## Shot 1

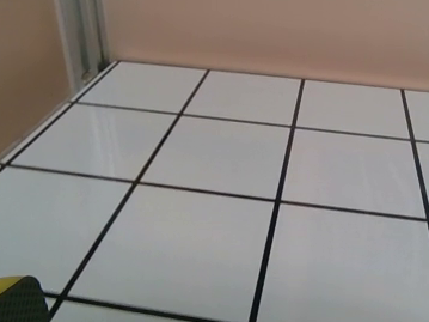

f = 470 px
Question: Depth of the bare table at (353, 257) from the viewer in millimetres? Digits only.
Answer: 274

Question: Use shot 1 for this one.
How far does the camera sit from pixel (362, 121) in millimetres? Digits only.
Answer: 405

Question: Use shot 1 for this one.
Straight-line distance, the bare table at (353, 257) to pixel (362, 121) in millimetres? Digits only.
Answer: 168

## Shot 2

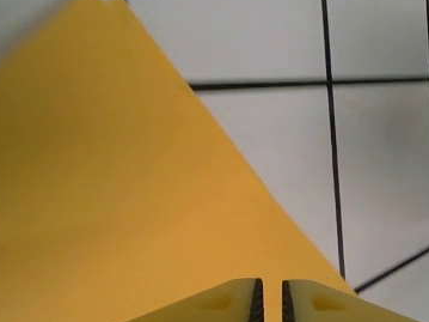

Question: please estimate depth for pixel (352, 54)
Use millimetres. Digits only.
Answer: 219

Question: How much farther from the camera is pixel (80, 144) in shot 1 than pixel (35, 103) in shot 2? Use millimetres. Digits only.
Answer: 252

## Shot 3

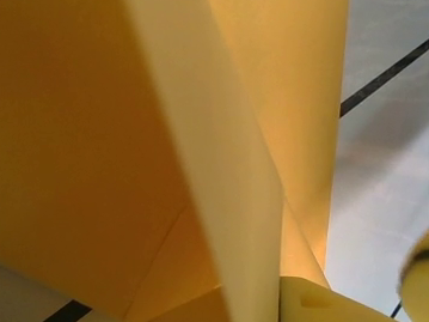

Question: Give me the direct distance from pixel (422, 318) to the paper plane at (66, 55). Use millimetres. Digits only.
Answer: 89

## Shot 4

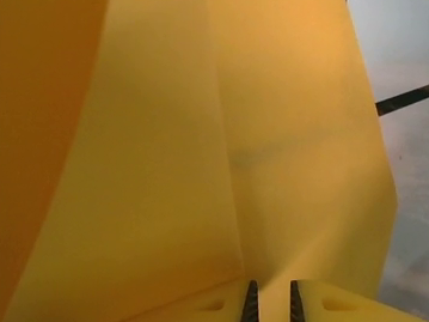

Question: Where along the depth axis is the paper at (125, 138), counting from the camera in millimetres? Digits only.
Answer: 74

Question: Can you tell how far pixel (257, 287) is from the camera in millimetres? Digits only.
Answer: 94

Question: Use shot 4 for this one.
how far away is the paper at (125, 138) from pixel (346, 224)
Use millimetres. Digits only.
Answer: 65

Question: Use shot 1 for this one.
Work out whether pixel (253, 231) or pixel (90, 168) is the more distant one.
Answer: pixel (90, 168)

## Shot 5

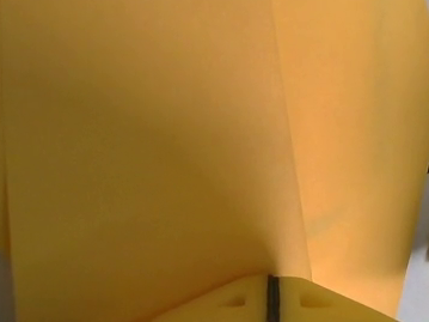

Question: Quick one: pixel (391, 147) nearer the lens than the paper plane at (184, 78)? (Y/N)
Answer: N

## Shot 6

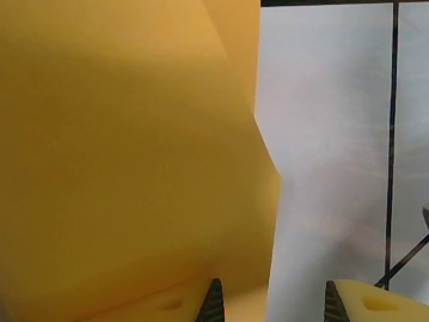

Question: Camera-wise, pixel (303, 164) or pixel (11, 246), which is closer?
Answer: pixel (11, 246)

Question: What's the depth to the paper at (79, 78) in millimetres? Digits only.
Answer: 68

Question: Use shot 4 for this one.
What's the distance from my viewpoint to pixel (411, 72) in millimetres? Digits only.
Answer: 122

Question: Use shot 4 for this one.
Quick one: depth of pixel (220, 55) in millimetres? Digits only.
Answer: 82

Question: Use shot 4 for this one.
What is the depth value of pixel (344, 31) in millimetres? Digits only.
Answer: 101

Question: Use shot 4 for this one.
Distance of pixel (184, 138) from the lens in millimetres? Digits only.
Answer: 80

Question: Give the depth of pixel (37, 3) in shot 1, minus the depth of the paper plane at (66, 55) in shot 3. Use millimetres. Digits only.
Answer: 398

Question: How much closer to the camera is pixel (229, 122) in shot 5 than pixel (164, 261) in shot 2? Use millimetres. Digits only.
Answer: 79

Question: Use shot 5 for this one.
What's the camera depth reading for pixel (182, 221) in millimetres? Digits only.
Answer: 79

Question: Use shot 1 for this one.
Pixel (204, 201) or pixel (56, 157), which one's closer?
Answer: pixel (204, 201)

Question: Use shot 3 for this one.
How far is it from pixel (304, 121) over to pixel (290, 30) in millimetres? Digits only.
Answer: 23

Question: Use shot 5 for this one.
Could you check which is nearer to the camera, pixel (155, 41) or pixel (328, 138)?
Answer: pixel (155, 41)

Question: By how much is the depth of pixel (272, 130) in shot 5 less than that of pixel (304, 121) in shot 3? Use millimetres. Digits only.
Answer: 25

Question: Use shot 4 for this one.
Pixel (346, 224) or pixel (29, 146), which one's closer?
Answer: pixel (29, 146)

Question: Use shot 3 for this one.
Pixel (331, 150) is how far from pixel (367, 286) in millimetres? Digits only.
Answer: 63

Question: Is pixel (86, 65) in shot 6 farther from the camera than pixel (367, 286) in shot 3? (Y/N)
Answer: N

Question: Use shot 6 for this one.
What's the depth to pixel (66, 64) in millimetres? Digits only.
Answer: 67

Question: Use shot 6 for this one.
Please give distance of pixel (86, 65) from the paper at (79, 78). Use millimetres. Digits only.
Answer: 2

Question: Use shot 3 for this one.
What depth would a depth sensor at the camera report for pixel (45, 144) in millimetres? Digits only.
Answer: 67

